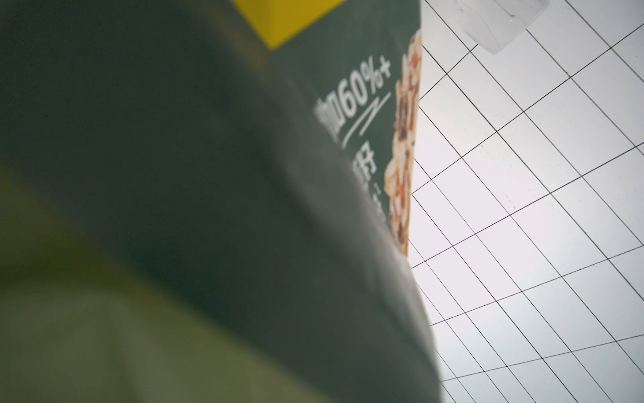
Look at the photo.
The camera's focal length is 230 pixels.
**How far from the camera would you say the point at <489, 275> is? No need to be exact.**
I'd estimate 593 millimetres.

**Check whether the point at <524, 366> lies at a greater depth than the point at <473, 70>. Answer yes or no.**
Yes.

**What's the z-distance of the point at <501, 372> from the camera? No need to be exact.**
It's about 647 millimetres away.

